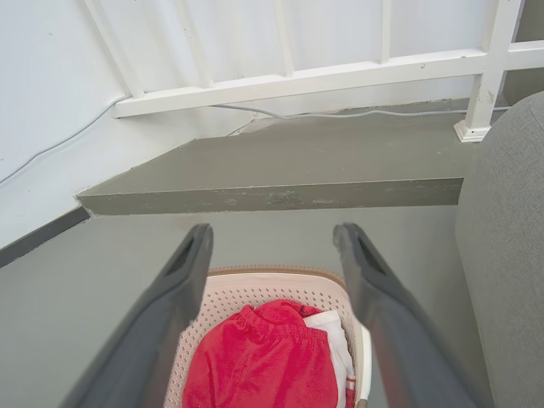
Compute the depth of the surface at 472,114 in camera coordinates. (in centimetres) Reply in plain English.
67.8 centimetres or so.
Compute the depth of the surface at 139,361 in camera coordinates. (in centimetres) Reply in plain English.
6.3 centimetres or so.
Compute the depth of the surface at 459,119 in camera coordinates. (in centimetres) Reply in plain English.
76.8 centimetres or so.
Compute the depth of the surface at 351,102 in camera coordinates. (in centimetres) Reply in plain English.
91.1 centimetres or so.
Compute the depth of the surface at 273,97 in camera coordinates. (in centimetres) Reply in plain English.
70.7 centimetres or so.
